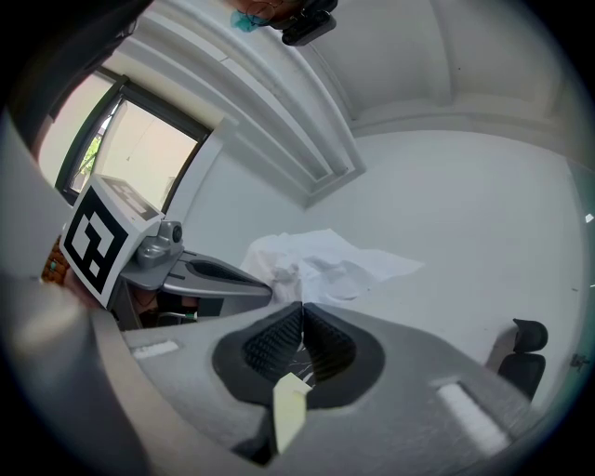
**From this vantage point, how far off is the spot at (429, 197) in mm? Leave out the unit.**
755

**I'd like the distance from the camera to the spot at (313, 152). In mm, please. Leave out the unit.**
1223

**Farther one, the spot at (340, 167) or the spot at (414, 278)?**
spot at (340, 167)

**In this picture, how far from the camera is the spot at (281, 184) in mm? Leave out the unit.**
1197

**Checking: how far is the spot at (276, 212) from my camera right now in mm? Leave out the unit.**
1216

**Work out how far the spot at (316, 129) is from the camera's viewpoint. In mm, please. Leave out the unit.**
929

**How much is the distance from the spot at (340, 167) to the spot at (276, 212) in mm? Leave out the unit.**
753

